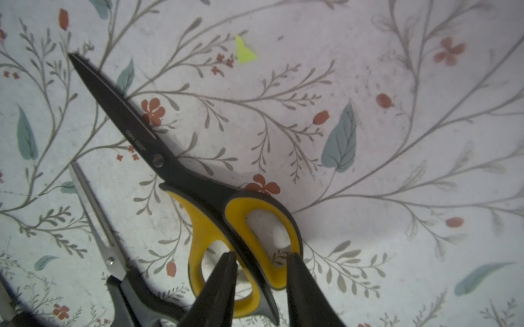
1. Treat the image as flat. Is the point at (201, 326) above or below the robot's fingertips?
Below.
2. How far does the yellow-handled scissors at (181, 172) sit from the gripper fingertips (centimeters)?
6 cm.
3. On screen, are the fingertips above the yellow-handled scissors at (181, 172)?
No.
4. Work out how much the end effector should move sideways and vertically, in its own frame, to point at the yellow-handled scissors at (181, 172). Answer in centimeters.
Left by 5 cm, up by 4 cm.
